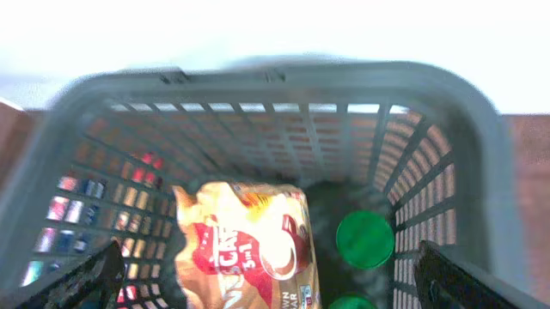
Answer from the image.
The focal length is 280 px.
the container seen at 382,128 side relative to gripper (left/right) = right
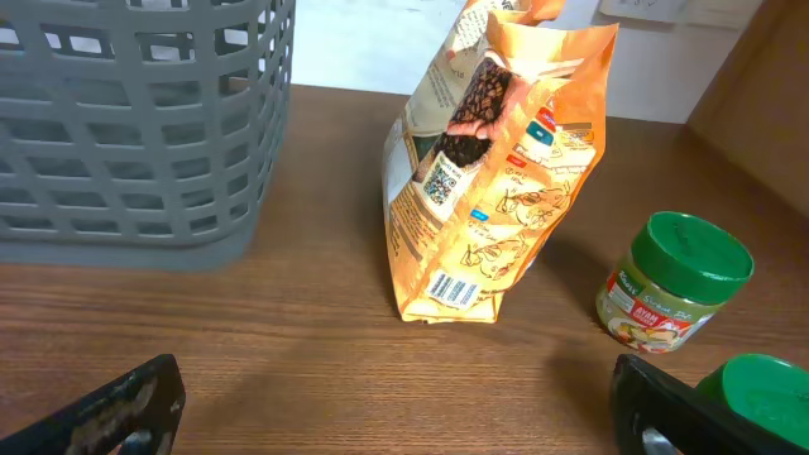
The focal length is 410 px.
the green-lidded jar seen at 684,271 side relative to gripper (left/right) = right
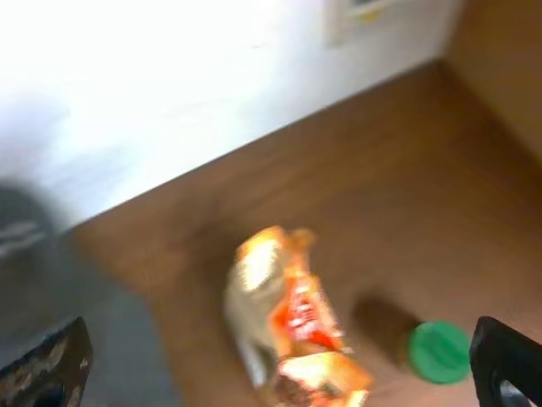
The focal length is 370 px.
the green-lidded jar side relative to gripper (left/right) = right
